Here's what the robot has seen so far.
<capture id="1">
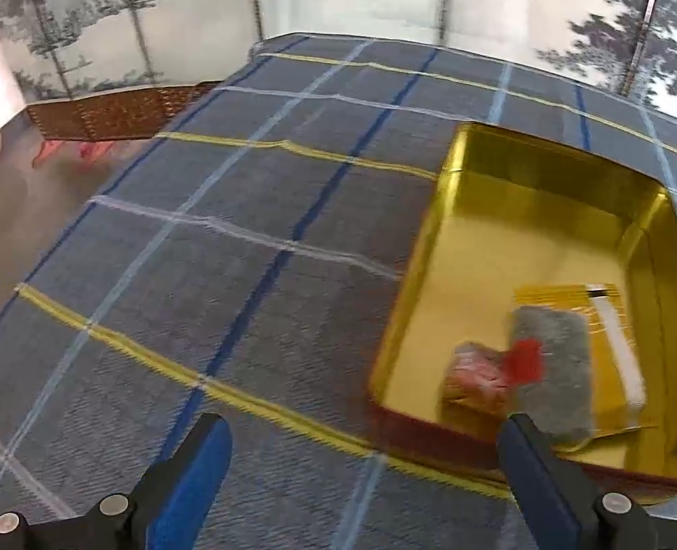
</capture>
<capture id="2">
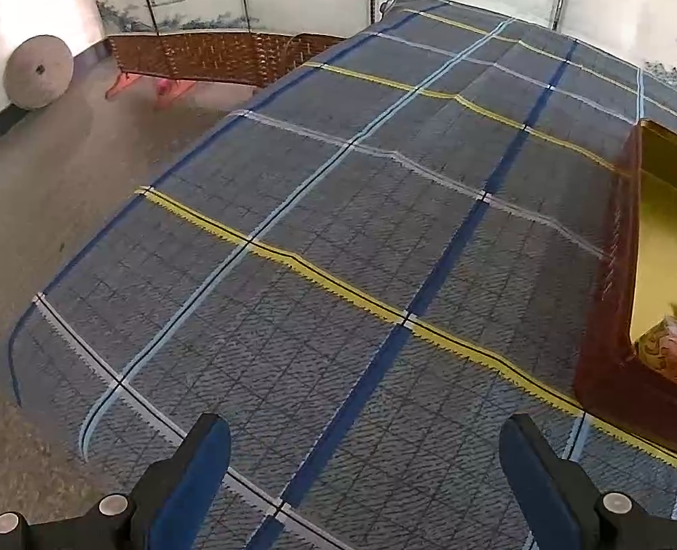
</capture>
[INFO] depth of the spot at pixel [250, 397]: 18.2 cm
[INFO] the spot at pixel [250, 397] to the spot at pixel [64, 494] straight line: 88.1 cm
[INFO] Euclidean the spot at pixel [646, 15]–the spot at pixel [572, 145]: 80.1 cm
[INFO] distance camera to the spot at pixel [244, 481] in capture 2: 15.8 cm
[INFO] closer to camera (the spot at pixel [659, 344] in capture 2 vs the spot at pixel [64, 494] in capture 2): The spot at pixel [659, 344] in capture 2
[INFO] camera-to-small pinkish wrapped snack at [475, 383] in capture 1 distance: 17.3 cm
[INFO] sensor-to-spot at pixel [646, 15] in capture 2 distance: 62.7 cm
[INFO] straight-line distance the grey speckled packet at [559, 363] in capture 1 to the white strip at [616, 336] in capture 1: 7.9 cm
